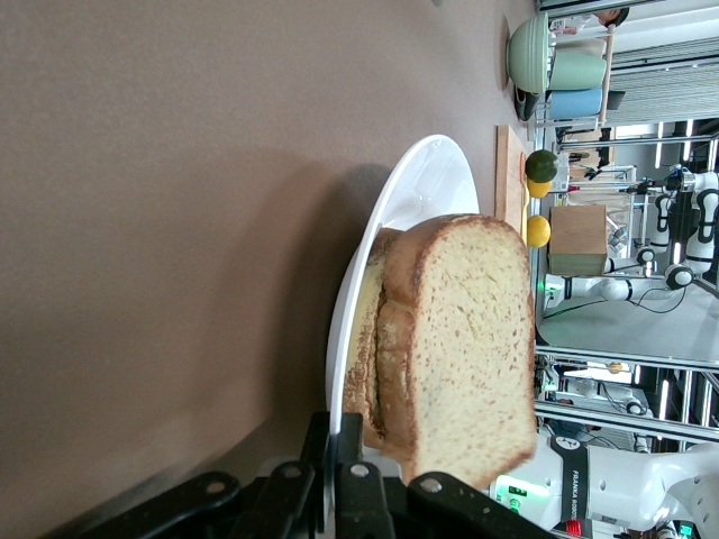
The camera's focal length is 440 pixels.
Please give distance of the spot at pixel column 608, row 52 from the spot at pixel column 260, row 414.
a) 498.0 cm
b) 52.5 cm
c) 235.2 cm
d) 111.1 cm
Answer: d)
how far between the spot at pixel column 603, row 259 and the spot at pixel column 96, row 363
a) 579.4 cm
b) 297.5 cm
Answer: b)
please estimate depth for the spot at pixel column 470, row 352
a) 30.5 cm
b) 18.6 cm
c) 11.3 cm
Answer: b)
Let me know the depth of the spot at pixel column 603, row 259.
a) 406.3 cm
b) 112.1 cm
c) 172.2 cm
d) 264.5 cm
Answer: d)
